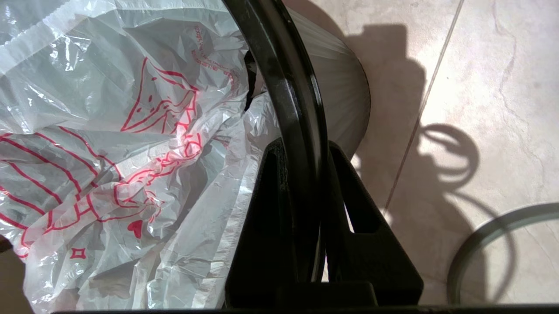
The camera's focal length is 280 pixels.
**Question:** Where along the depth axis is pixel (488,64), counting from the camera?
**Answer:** ~293 mm

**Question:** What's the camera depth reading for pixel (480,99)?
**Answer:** ~303 mm

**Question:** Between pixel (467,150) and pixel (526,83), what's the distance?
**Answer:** ~86 mm

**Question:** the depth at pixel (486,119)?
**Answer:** ~306 mm

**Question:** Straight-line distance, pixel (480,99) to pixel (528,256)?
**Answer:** ~199 mm

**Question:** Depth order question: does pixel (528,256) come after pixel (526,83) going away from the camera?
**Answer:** yes

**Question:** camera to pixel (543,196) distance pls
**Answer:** ~307 mm

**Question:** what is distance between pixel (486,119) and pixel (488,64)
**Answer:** ~58 mm

